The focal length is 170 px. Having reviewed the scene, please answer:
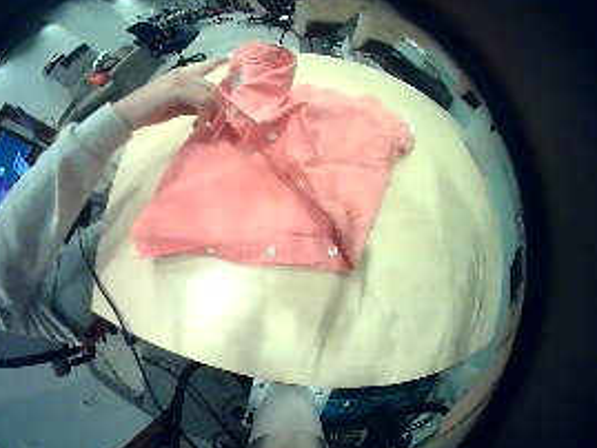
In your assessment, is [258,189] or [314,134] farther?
[258,189]

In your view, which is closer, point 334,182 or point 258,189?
point 334,182

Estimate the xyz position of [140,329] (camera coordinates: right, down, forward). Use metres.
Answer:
(-0.226, 0.160, 0.139)

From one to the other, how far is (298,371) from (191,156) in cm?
34.5

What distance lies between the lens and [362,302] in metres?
0.212

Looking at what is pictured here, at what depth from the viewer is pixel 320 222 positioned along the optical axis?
0.682 ft

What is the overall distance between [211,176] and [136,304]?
0.780ft

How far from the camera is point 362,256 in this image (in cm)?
22.9

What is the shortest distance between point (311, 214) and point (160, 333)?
0.895ft

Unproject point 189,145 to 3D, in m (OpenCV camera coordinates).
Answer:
(-0.153, -0.132, 0.212)

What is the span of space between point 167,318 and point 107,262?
0.169 m

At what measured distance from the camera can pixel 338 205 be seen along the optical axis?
0.192m

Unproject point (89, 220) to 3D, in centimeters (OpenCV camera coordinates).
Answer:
(-167.2, -14.1, 65.5)

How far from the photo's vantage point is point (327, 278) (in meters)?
0.212

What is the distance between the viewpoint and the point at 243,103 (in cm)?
15.6

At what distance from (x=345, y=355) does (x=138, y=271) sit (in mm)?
332

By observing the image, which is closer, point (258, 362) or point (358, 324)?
point (258, 362)

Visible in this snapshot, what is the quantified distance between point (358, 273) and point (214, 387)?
40.7cm

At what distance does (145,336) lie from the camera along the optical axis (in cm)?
13.7

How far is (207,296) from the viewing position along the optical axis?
0.179 metres

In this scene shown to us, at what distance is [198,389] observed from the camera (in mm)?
224
